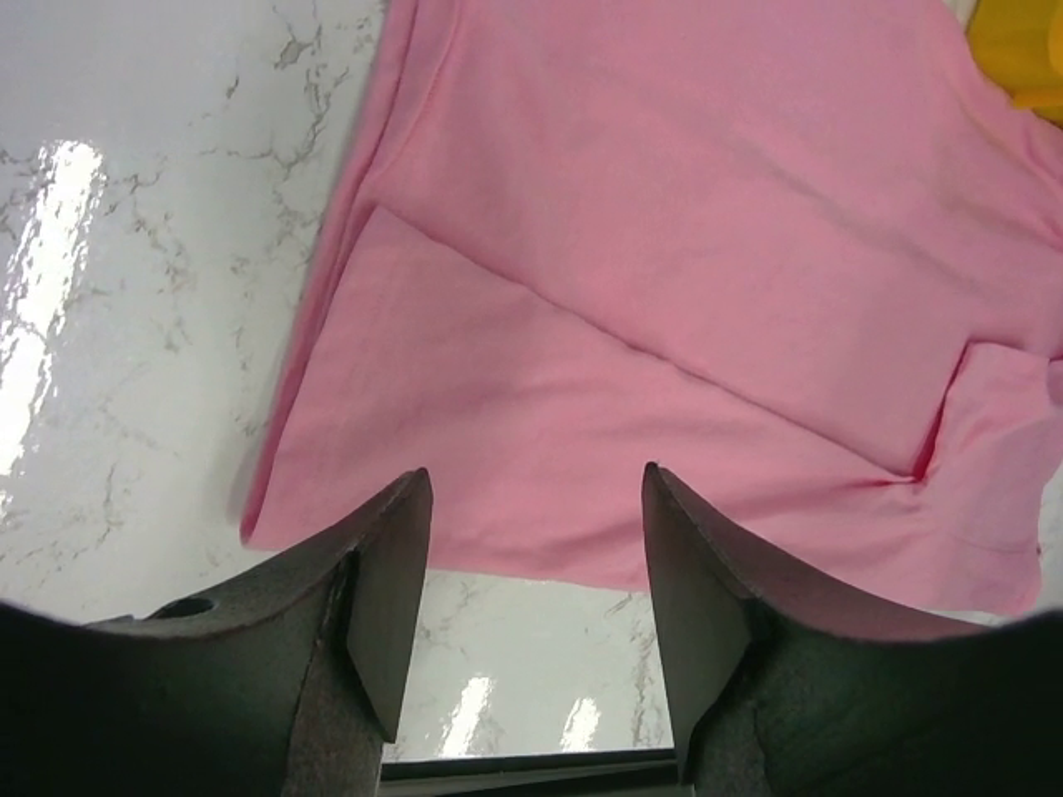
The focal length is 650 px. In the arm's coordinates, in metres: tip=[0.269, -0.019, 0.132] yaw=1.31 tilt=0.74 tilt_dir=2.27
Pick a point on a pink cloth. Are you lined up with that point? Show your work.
Pink cloth: pixel (736, 241)
Going straight down, the gripper lands at: (393, 370)
Error right in the image: about 0.170 m
Error up in the image: about 0.044 m
Image right, in the arm's axes = (cos(yaw), sin(yaw)) = (cos(1.31), sin(1.31)) = (0.258, 0.966)
Image up, in the arm's axes = (-sin(yaw), cos(yaw)) = (-0.966, 0.258)
Move = error right * image right + error up * image up = 0.170 * (0.258, 0.966) + 0.044 * (-0.966, 0.258) = (0.001, 0.176) m
Goal = tip + move = (0.269, -0.019) + (0.001, 0.176) = (0.270, 0.157) m
Distance to move = sqrt(0.001^2 + 0.176^2) = 0.176 m
Lined up (within 0.02 m)? 0.176 >= 0.02, so no
